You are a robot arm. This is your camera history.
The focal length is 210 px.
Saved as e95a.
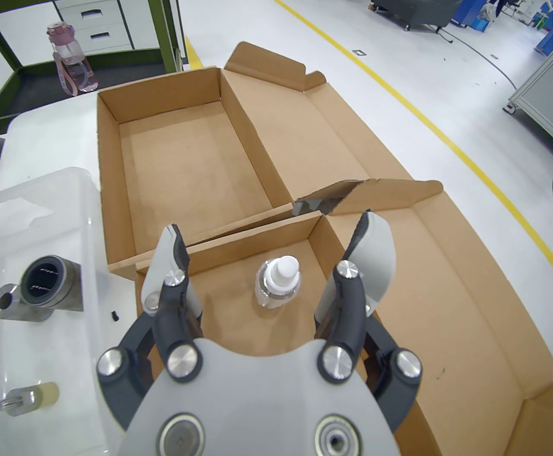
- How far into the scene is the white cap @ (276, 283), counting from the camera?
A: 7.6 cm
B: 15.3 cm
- B
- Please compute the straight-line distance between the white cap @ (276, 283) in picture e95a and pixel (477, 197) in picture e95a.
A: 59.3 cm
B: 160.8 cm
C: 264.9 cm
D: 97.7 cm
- B
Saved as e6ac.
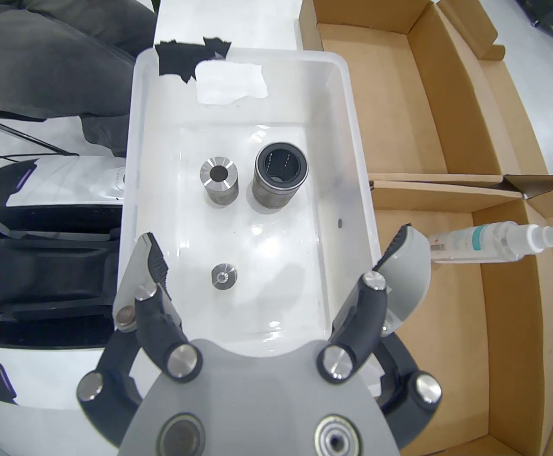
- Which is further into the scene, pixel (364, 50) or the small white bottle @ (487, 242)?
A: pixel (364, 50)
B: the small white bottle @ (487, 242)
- A
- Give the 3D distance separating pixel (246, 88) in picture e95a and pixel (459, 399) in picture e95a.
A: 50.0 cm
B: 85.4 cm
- A
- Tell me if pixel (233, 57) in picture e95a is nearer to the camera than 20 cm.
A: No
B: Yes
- A
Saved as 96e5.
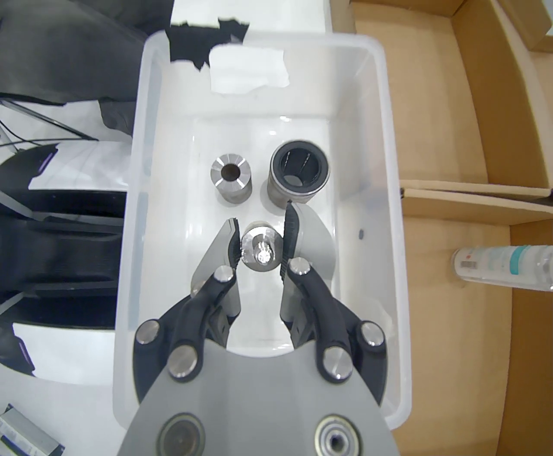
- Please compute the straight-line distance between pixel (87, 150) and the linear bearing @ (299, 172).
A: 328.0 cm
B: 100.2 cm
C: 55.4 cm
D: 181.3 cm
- C
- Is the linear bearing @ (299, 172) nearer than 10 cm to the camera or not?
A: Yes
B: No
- B
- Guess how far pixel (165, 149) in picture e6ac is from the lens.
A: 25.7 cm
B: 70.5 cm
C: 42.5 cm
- A
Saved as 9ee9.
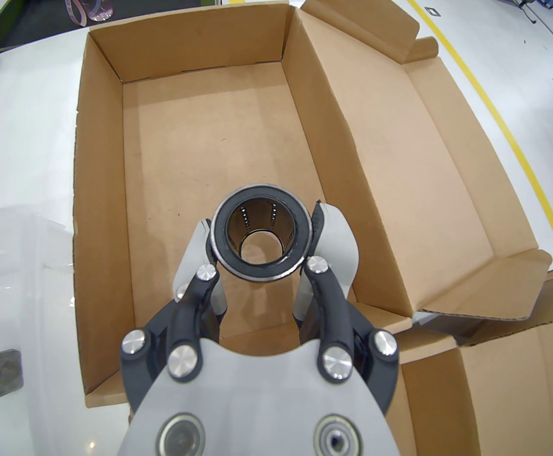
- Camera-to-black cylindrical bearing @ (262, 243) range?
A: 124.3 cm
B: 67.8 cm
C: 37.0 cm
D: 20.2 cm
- D
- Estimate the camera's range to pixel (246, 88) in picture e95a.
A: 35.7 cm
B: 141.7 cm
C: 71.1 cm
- A
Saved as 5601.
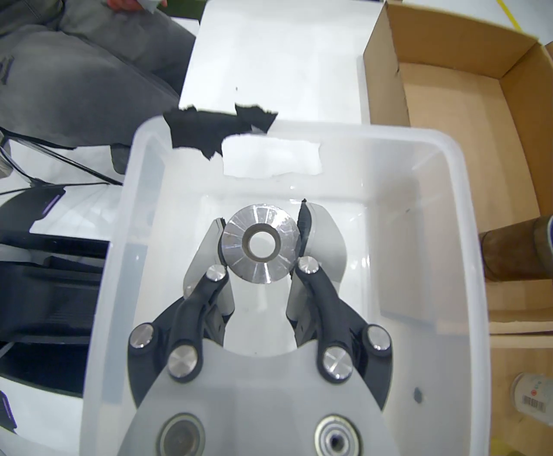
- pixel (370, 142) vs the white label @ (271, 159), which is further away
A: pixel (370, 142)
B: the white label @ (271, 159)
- B
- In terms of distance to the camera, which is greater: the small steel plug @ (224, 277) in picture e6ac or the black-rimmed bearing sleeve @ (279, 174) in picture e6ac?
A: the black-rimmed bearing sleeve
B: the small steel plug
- A
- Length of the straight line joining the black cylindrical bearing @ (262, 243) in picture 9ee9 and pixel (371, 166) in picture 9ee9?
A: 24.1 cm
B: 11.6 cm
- B
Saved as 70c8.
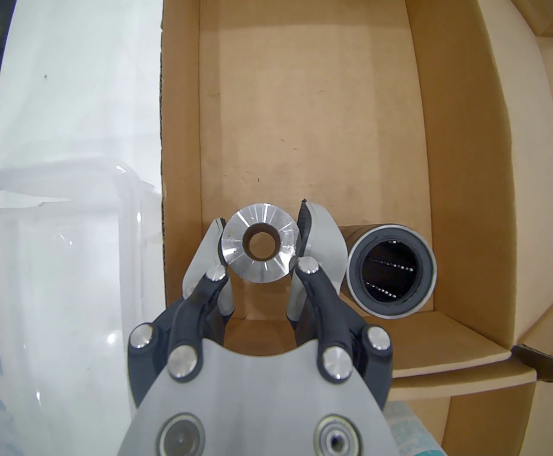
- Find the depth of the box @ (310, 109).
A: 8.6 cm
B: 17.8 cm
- B
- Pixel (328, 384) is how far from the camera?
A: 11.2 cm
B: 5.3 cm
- B
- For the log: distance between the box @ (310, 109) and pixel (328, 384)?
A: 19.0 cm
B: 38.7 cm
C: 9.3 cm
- A
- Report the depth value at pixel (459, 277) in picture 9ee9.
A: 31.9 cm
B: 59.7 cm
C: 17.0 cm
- C
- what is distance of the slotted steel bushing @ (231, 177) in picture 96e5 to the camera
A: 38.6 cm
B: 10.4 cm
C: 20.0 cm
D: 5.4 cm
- C
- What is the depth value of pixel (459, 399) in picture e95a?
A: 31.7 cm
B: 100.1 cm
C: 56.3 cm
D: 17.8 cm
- D
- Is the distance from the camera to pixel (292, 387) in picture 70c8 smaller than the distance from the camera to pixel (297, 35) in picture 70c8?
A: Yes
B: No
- A
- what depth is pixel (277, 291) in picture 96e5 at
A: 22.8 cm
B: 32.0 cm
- A
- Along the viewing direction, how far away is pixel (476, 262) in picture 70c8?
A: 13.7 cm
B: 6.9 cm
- A
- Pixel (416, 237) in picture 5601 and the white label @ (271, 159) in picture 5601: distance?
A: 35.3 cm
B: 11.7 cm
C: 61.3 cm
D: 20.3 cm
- B
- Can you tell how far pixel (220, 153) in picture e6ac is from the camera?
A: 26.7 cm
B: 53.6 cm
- A
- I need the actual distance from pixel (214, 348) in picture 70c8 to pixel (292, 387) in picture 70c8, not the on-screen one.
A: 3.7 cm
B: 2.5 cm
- B
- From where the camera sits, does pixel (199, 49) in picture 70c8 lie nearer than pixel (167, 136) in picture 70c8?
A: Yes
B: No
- B
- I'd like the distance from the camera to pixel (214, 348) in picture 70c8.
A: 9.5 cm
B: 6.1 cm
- B
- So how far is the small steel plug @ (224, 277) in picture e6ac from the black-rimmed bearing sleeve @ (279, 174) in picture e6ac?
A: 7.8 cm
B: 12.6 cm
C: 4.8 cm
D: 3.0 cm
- B
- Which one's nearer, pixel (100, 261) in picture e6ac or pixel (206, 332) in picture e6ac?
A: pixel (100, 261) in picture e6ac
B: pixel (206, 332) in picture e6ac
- B
